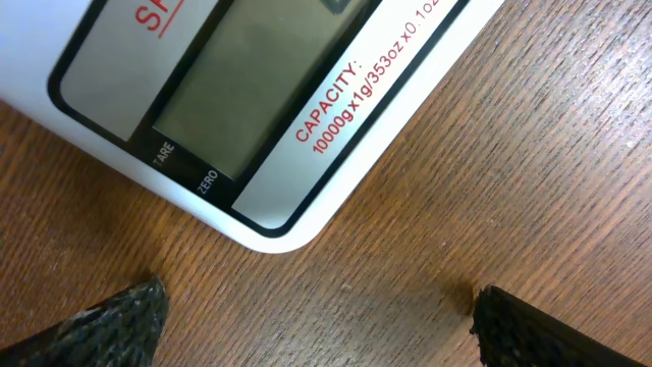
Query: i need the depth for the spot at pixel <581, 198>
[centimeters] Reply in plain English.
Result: The spot at pixel <581, 198> lies at roughly 9.4 cm from the camera.
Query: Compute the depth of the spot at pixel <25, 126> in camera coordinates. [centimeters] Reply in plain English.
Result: Relative to the camera, the spot at pixel <25, 126> sits at a depth of 8.7 cm.
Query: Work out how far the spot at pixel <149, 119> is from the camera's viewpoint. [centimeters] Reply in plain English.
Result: Along the camera's viewing axis, the spot at pixel <149, 119> is 6.7 cm out.
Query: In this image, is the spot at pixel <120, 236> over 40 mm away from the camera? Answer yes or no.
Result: yes
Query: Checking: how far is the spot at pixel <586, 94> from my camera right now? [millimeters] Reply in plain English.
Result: The spot at pixel <586, 94> is at a depth of 87 mm.
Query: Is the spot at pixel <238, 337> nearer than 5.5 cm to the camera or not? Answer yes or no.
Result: no
